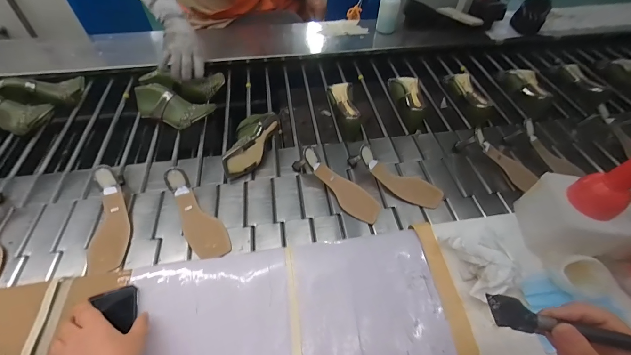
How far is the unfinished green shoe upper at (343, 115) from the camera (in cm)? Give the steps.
Endpoints: (338, 83), (355, 141)
True size ≈ 17.3 cm
Size in the image = √((355 - 338)² + (141 - 83)²) = 60 px
Focal length ≈ 290 px
Distance from the camera = focal length · true size / size in the image = 290 · 17.3 / 60 = 83.6 cm
